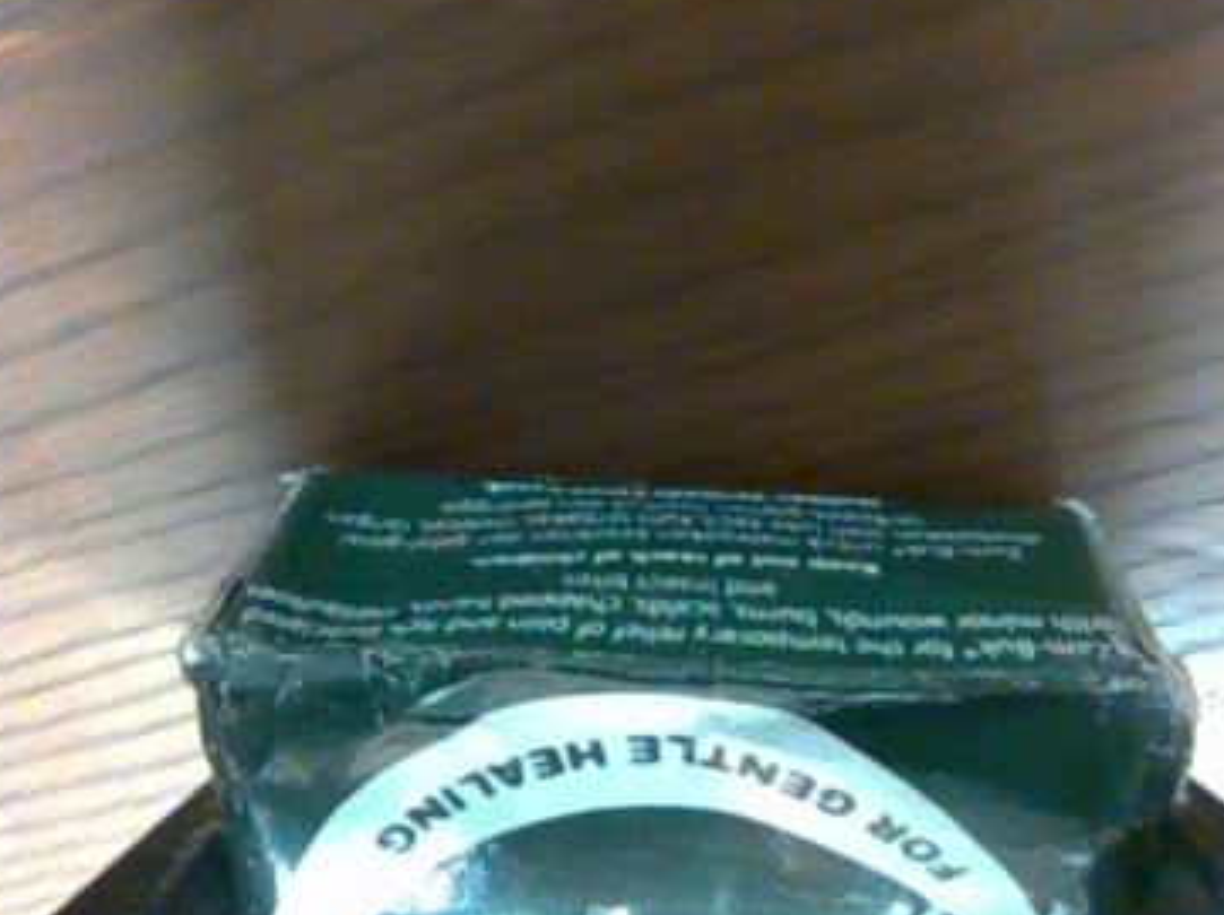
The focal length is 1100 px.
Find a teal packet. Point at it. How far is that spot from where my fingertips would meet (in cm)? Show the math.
Where the fingertips would meet: pixel (642, 822), depth ≈ 9.5 cm
Teal packet: pixel (710, 760), depth ≈ 7.0 cm
Forward = object depth - fingertip depth = 7.0 - 9.5 = -2.5 cm
Right of the fingertips ≈ 0.4 cm
Down from the fingertips ≈ -1.3 cm
Total distance = sqrt(forward^2 + right^2 + down^2) = sqrt((-2.5)^2 + 0.4^2 + (-1.3)^2) = 2.8 cm
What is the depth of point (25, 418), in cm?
9.2
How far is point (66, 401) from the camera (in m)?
0.091
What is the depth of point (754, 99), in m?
0.076
